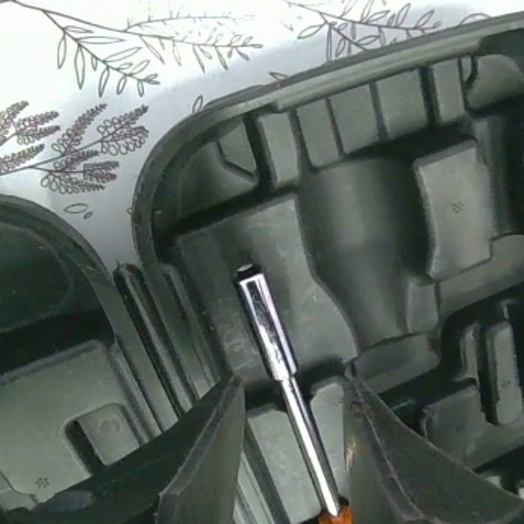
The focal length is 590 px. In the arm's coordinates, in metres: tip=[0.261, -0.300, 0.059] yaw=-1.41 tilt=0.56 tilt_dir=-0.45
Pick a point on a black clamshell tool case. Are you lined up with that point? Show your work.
Black clamshell tool case: at (430, 194)
Spot straight below the gripper: (268, 357)
Gap right in the image ≈ 0.048 m
Gap up in the image ≈ 0.042 m
Image right, in the arm's axes = (cos(yaw), sin(yaw)) = (cos(-1.41), sin(-1.41)) = (0.160, -0.987)
Image up, in the arm's axes = (-sin(yaw), cos(yaw)) = (0.987, 0.160)
Move = gap right × image right + gap up × image up = 0.048 × (0.160, -0.987) + 0.042 × (0.987, 0.160) = (0.049, -0.041) m
Target = tip + move = (0.261, -0.300) + (0.049, -0.041) = (0.310, -0.341) m
Distance to move = √(0.049² + (-0.041)²) = 0.064 m
Lined up (within 0.02 m)? 0.064 ≥ 0.02, so no
